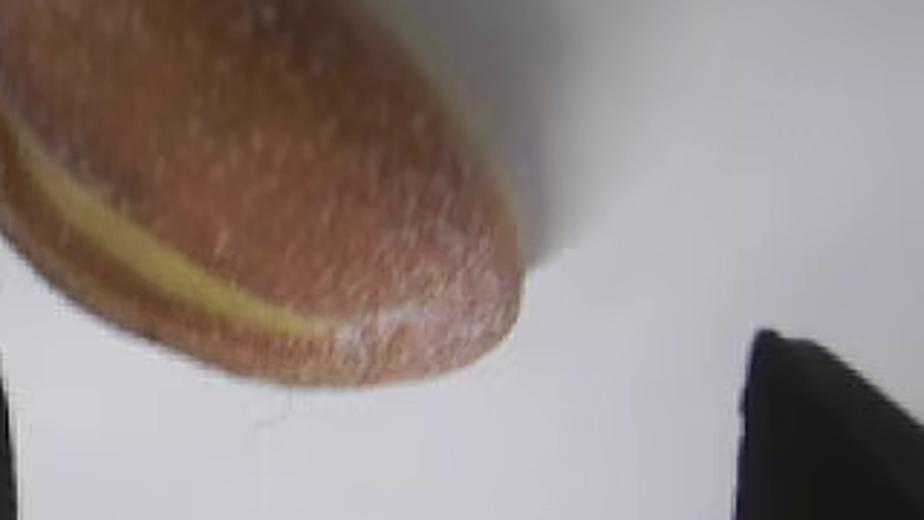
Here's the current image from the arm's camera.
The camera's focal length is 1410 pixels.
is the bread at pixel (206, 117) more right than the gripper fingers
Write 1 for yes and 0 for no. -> 0
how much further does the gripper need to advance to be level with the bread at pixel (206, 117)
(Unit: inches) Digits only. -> 2.8
